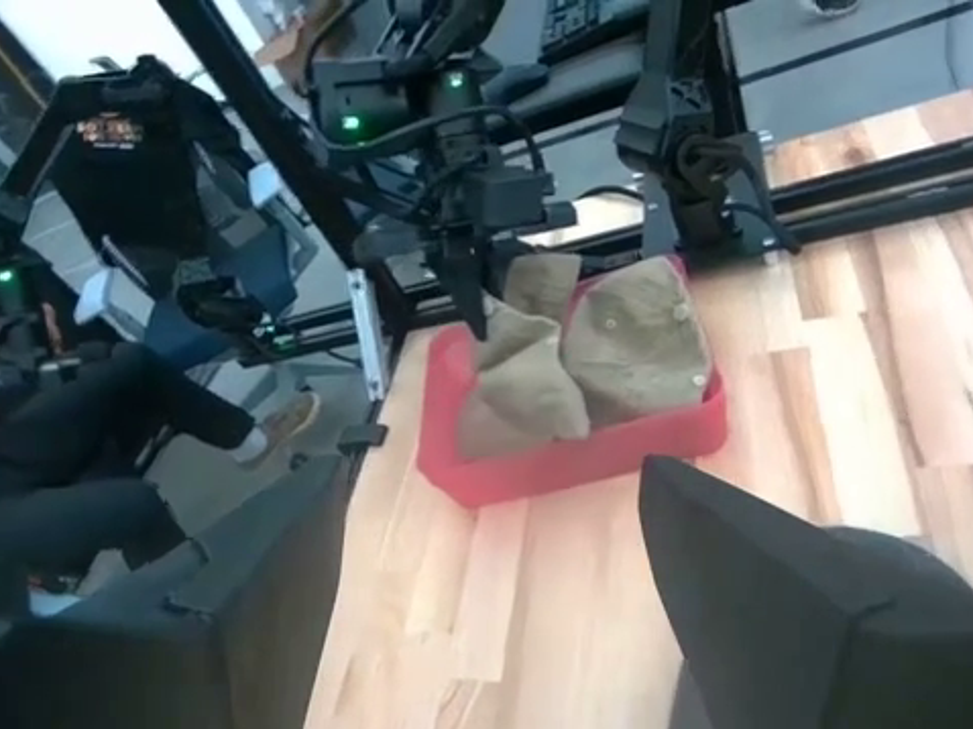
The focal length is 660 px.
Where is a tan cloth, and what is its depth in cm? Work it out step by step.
Pixel: (585, 375)
Endpoints: (473, 363), (695, 319)
Size in the image = √((695 - 473)² + (363 - 319)²) = 226 px
Real size ≈ 18.4 cm
Distance = focal length × real size / size in the image = 660 × 18.4 / 226 = 53.7 cm
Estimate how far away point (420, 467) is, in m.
0.570
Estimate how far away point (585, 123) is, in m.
0.986
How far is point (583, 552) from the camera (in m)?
0.517
